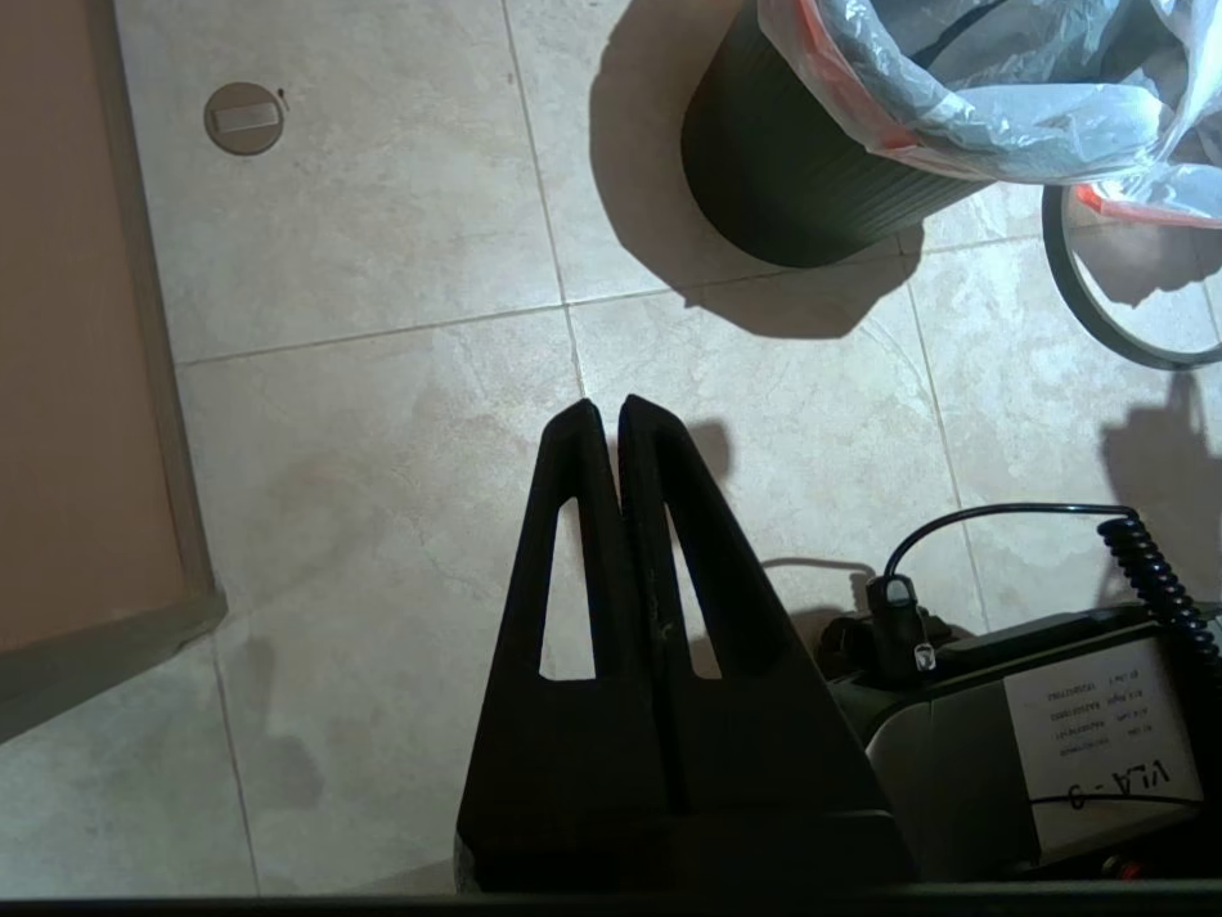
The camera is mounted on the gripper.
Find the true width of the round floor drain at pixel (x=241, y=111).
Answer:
6.0 centimeters
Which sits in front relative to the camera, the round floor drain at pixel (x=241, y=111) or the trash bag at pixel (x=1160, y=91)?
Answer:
the trash bag
